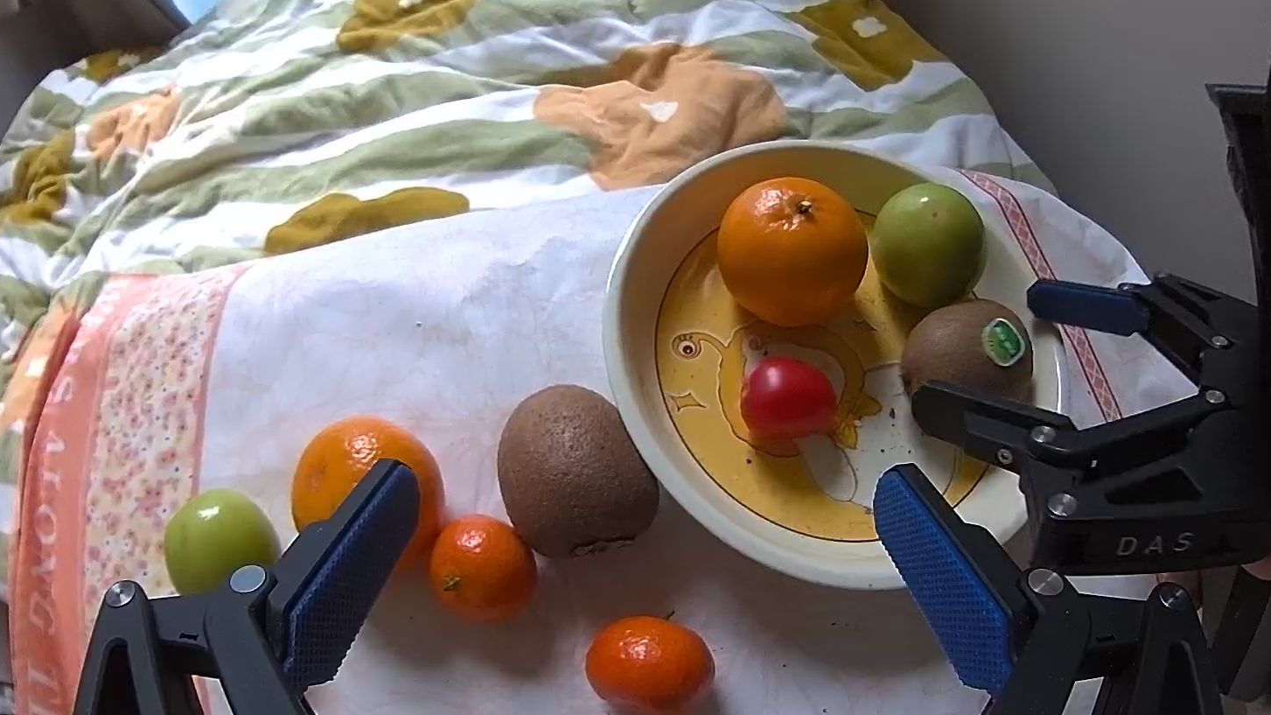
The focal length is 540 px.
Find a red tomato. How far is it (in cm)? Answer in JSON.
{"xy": [785, 397], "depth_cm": 18.0}
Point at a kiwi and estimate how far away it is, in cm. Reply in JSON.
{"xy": [571, 473], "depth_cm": 15.9}
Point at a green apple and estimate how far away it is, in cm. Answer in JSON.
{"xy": [221, 532], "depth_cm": 13.3}
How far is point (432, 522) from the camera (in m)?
0.16
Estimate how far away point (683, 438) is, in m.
0.19
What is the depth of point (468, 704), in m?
0.14
